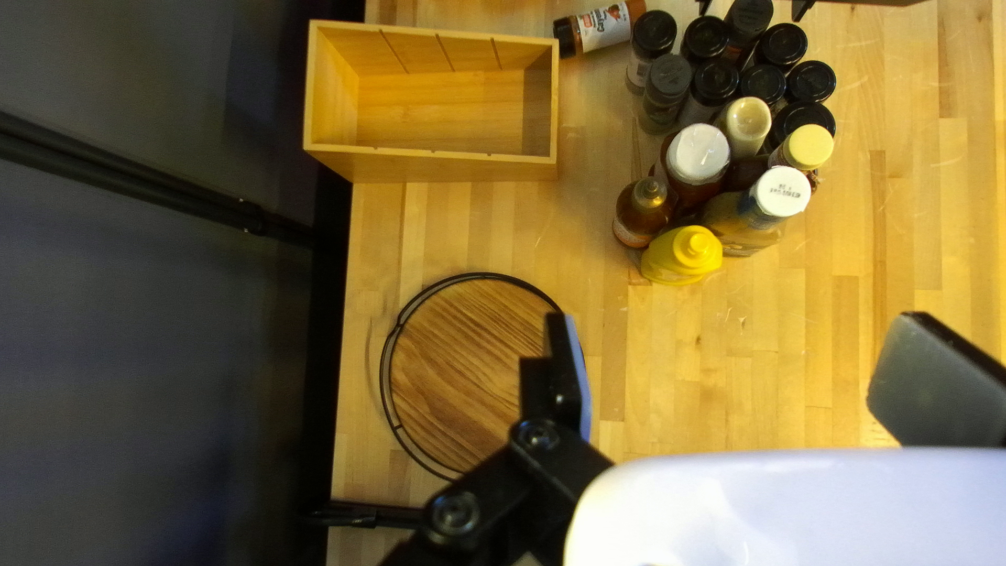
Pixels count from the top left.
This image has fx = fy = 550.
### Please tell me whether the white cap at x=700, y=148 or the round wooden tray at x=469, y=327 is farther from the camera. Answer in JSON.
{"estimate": "round wooden tray"}

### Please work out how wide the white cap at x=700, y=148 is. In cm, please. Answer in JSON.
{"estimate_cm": 5.8}

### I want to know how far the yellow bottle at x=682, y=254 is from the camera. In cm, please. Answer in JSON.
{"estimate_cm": 51.8}

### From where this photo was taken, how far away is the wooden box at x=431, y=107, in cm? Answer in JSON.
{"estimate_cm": 70.1}

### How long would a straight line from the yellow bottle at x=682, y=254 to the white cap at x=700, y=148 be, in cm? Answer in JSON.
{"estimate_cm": 9.9}

